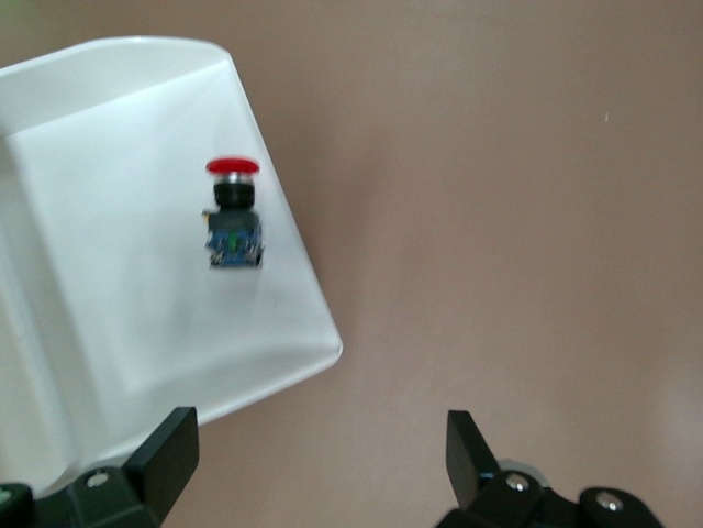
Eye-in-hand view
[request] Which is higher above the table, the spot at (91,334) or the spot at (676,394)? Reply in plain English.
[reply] It's the spot at (91,334).
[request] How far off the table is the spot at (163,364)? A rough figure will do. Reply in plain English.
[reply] Its height is 12 cm.
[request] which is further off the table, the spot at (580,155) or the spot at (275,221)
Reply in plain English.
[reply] The spot at (275,221) is higher.
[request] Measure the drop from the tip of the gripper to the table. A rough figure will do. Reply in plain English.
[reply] The drop is 29 cm.
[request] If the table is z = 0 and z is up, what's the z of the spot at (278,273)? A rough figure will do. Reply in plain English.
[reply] Its height is 13 cm.
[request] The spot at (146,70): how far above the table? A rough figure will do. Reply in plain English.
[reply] It's 15 cm up.
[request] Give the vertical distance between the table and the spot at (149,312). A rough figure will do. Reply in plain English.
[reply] Its height is 13 cm.
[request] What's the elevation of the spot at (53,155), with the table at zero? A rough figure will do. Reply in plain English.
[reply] Its height is 13 cm.
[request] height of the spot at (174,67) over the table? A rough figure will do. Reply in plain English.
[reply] Its height is 14 cm.
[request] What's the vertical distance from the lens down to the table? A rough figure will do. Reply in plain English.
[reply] It's 46 cm up.
